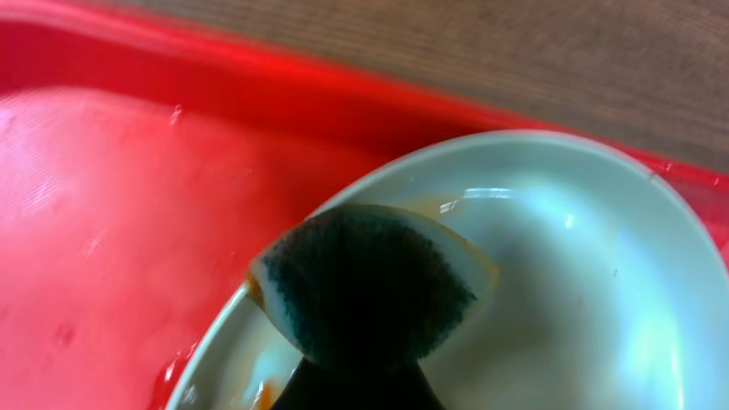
Which would the camera see as farther away: the point at x=251, y=35 or the point at x=601, y=73?
point at x=601, y=73

depth of the point at x=664, y=90 relative to the point at x=423, y=339, how much more
Answer in cm.
7.4

Tell which is farther away: the plate at x=572, y=253 or the point at x=418, y=110.
plate at x=572, y=253

